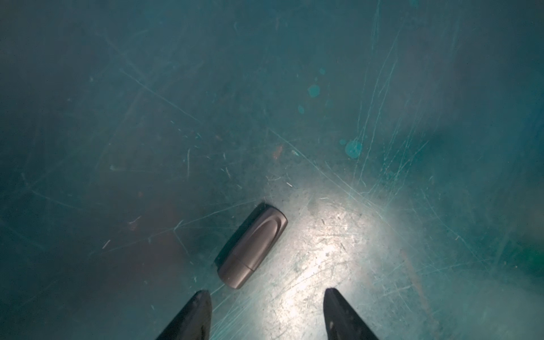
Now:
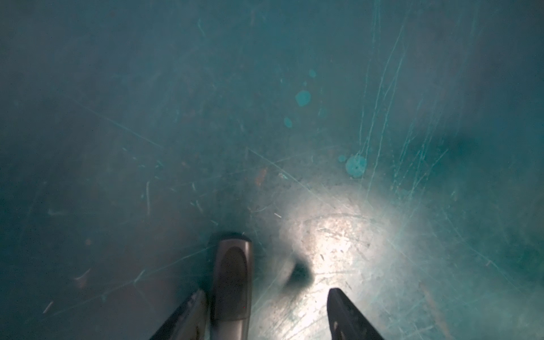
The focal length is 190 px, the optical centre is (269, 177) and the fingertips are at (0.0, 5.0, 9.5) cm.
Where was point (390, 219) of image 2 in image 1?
[379, 195]
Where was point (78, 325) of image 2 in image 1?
[128, 261]
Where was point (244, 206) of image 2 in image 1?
[263, 175]
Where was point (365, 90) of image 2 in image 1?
[364, 88]
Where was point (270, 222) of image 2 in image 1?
[283, 189]
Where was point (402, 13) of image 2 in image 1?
[396, 27]
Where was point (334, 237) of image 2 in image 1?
[333, 206]
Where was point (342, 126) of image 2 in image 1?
[344, 116]
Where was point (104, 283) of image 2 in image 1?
[150, 228]
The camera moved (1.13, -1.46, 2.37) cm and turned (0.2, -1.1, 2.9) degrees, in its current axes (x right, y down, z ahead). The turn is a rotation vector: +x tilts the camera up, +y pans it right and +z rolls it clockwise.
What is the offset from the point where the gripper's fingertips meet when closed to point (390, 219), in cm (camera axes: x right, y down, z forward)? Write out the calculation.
Match in image 1: (379, 195)
Lens distortion: small
With the camera's turn undone = (379, 195) rotated by (-0.2, 1.1, -2.9) degrees = (385, 190)
Parallax in y = 190 − 219 = -29 px
Pixels from centre = 190 − 177 = 13 px
Depth = (focal length × move down − pixels from centre × move ahead) / parallax = (190 × (-1.46) − 13 × 2.37) / (-29) = (-277.4 − 30.81) / (-29) = -308.21 / (-29) = 10.6 cm
Right of the camera ≈ 6.8 cm
Down from the camera ≈ 2.2 cm
Offset = (right, down, depth) − fingertips = (6.8, 2.2, 10.6) − (0.0, 5.0, 9.5) = (6.8, -2.8, 1.1) cm
Would the fingertips close on that exact spot? no
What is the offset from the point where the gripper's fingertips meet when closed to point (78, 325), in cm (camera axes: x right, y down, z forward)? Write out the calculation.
Match in image 1: (128, 261)
Lens distortion: small
With the camera's turn undone = (128, 261) rotated by (-0.2, 1.1, -2.9) degrees = (138, 267)
Parallax in x = 138 − 78 = 60 px
Pixels from centre = 138 − 269 = -131 px
Depth = (focal length × move right − pixels from centre × move ahead) / parallax = (190 × 1.13 − (-131) × 2.37) / 60 = (214.7 − (-310.47)) / 60 = 525.17 / 60 = 8.8 cm
Right of the camera ≈ -9.0 cm
Down from the camera ≈ 6.4 cm
Offset = (right, down, depth) − fingertips = (-9.0, 6.4, 8.8) − (0.0, 5.0, 9.5) = (-9.0, 1.4, -0.7) cm
Would the fingertips close on that exact spot? no
